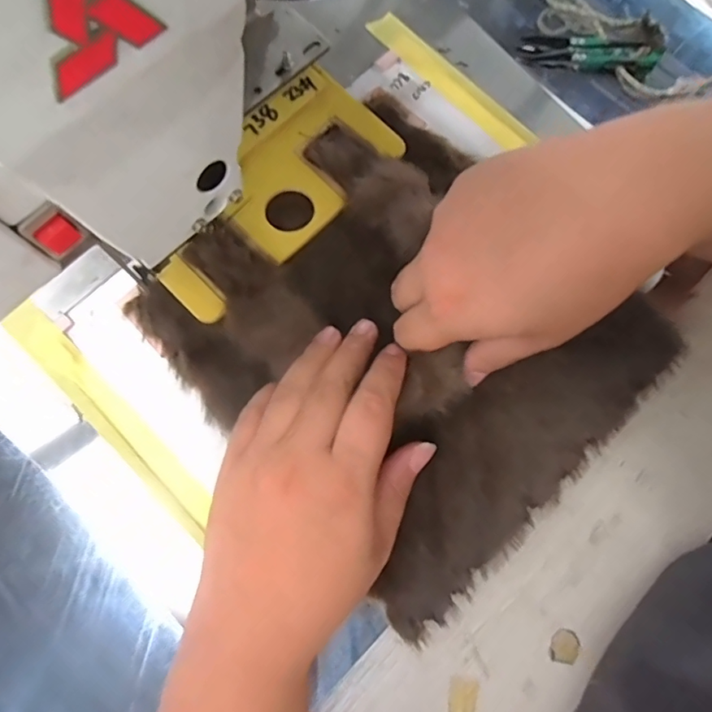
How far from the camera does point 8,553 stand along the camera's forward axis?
0.29 meters

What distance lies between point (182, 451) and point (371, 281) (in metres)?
0.16

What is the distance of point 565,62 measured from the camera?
38.1 centimetres

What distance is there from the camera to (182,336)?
0.31 meters

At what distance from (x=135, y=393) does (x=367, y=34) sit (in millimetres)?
317

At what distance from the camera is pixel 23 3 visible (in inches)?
4.81

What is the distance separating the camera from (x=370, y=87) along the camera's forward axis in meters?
0.37

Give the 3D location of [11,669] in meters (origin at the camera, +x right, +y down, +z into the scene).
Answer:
(-0.195, 0.178, 0.282)

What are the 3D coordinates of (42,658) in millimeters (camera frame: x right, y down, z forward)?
(-178, 172, 282)

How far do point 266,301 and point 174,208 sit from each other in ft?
0.28

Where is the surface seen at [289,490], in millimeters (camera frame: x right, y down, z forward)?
(-31, 63, 232)

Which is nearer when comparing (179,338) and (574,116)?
(179,338)

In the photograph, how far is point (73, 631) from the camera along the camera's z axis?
0.28m

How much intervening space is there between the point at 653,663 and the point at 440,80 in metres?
0.39

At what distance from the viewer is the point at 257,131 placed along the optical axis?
33.5 centimetres

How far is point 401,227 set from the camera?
0.31 meters

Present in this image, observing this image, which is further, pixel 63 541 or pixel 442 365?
pixel 63 541

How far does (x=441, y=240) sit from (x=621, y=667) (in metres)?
0.24

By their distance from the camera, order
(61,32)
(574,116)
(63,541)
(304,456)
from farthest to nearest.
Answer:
(574,116) → (63,541) → (304,456) → (61,32)

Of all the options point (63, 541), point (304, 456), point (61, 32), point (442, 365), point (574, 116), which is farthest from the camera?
point (574, 116)

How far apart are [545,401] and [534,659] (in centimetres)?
15.8

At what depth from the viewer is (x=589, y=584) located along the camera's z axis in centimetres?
31.4
